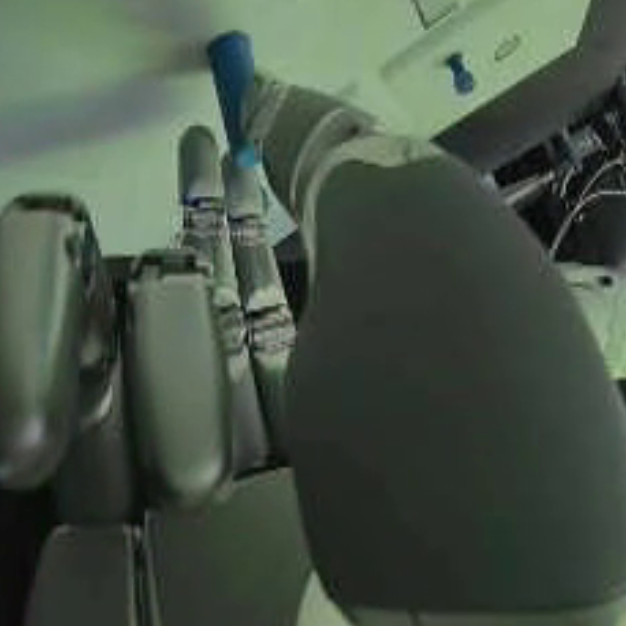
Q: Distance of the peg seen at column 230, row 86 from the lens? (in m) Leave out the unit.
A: 0.112
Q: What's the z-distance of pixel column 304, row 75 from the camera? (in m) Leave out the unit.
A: 0.169
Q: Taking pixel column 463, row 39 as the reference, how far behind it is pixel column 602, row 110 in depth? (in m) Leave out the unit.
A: 0.345
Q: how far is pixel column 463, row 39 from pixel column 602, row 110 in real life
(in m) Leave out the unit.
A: 0.604
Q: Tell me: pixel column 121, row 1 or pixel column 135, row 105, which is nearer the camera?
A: pixel column 121, row 1
